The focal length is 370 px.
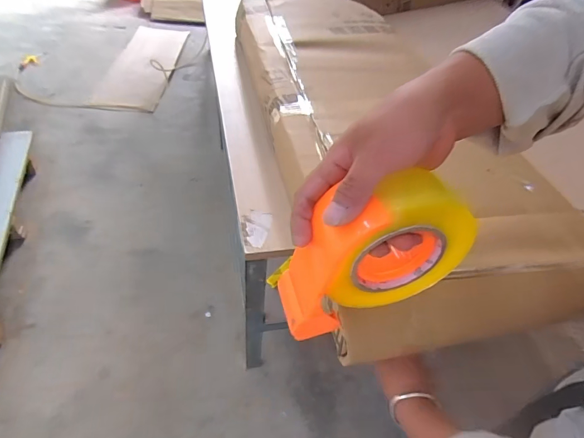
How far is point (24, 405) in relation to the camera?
1019 mm

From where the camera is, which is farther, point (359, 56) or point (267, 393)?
point (267, 393)

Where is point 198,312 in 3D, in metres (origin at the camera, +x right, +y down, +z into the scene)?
(-0.329, 0.325, 1.283)

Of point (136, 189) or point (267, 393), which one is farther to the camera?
point (136, 189)

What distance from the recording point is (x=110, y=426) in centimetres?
102.2

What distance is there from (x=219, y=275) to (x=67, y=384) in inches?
22.04

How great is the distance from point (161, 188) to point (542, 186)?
1.439m

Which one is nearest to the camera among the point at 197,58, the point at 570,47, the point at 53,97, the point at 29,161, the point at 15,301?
the point at 570,47

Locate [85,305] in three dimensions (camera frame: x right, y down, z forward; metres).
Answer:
(-0.694, 0.289, 1.221)

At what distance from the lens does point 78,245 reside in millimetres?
1453

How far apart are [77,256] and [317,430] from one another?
1.085 metres

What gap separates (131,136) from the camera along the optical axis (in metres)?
1.861

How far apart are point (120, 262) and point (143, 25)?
6.247ft

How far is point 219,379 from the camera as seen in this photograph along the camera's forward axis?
1.160 metres

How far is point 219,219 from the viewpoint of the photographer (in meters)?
1.569

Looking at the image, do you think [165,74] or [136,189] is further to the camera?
[165,74]

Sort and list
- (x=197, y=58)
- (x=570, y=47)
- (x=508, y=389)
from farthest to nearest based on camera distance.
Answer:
(x=197, y=58), (x=508, y=389), (x=570, y=47)

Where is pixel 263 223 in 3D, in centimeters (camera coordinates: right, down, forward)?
(-4.8, 0.8, 62.0)

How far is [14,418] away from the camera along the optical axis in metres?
0.995

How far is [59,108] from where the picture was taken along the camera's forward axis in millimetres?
1926

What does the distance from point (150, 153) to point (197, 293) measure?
33.53 inches

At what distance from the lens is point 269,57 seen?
807 millimetres

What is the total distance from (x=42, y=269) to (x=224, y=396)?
826 mm
